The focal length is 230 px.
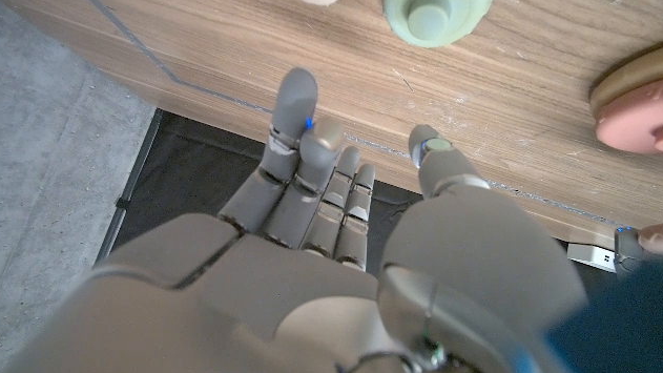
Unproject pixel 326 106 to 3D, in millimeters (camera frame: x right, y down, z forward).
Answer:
(-8, -109, 353)

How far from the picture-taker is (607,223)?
0.447 metres

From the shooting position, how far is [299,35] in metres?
0.232

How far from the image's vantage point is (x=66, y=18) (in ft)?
1.134

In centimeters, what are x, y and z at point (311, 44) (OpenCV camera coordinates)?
(-2.0, -13.1, 24.0)

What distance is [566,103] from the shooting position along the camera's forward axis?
0.207m

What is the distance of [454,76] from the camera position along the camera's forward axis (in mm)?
219

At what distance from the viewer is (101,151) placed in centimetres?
58.2

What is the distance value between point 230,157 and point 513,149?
64.7 centimetres

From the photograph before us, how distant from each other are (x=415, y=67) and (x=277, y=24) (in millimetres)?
136

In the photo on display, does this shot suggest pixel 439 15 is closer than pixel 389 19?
Yes

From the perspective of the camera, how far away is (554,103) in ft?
0.694

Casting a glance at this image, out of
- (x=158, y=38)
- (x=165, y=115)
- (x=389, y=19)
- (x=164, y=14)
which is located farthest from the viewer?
(x=165, y=115)

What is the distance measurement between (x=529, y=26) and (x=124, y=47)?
51.5 centimetres

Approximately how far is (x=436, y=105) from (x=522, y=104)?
0.256 feet

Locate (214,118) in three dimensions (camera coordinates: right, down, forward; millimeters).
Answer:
(-289, -155, 592)

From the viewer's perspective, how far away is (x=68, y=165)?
1.701ft

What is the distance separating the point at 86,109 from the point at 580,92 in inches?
32.06

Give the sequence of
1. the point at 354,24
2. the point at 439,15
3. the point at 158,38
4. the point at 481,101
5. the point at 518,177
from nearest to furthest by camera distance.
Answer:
the point at 439,15
the point at 354,24
the point at 481,101
the point at 158,38
the point at 518,177

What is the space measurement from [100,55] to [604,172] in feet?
2.616

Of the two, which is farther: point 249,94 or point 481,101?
point 249,94

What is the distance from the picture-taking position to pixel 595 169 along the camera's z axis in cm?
29.1
